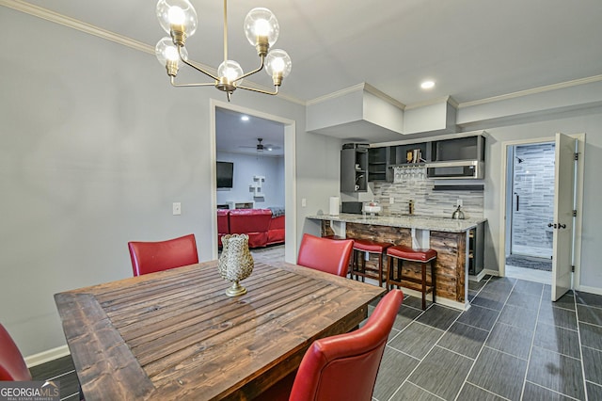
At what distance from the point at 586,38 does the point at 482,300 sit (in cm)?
276

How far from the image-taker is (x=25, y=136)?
1.93 m

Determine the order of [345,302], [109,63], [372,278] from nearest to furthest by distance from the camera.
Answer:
[345,302] → [109,63] → [372,278]

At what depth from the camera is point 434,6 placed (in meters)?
1.90

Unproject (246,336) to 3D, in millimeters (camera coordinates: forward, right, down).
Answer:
(1027, -209, 526)

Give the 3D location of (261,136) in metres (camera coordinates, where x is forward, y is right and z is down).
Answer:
(6.59, -0.99, -1.60)

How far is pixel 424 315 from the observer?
2797mm

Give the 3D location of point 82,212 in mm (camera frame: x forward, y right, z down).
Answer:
(2150, -1770, 95)

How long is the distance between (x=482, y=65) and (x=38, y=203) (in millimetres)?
4176

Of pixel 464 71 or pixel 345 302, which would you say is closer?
pixel 345 302

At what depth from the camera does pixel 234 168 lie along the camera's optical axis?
916cm

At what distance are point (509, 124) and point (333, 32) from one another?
10.8 feet

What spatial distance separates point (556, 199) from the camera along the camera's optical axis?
3.07 meters

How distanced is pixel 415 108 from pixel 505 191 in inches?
71.8

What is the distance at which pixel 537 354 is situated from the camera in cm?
214

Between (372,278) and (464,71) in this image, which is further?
(372,278)

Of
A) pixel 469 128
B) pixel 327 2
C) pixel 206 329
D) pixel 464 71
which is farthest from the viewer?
pixel 469 128

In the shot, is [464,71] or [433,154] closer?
[464,71]

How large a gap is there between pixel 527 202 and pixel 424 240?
13.0 feet

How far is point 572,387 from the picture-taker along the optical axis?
1.78 meters

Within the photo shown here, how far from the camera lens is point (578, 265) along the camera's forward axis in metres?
3.46

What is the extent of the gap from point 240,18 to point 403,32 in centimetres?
134

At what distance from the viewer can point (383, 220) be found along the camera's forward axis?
3.48m
